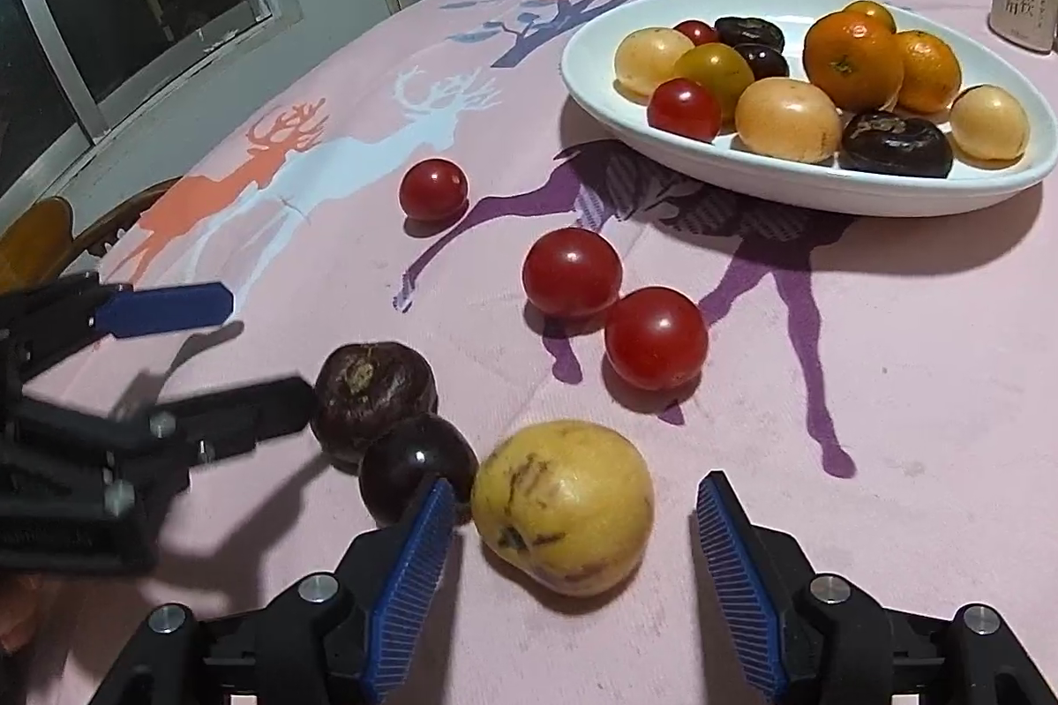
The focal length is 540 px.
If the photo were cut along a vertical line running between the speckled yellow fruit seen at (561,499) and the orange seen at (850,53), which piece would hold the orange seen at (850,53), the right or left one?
right
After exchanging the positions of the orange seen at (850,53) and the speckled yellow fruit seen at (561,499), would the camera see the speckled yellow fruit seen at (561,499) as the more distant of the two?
yes
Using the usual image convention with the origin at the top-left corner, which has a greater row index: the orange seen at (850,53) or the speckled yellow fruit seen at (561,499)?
the speckled yellow fruit
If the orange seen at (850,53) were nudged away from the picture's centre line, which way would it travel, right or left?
right
